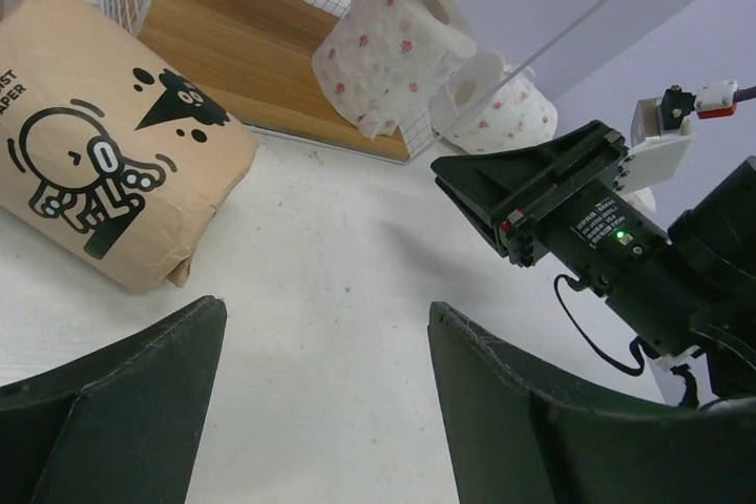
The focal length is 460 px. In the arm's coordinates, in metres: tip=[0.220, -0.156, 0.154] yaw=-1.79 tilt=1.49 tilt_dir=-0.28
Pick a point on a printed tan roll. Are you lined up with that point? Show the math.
Printed tan roll: pixel (96, 158)
Where the gripper would land if lowered vertically: (168, 405)
Offset right in the picture ≈ -0.078 m
Offset up in the picture ≈ 0.069 m
Picture right, in the arm's axes = (cos(yaw), sin(yaw)) = (cos(-1.79), sin(-1.79)) = (-0.217, -0.976)
Picture up, in the arm's axes = (-sin(yaw), cos(yaw)) = (0.976, -0.217)
Move = offset right * picture right + offset up * picture up = -0.078 * (-0.217, -0.976) + 0.069 * (0.976, -0.217) = (0.084, 0.061) m
Goal = tip + move = (0.220, -0.156) + (0.084, 0.061) = (0.304, -0.095) m
Distance to move = sqrt(0.084^2 + 0.061^2) = 0.104 m
Lined up (within 0.02 m)? 0.104 >= 0.02, so no
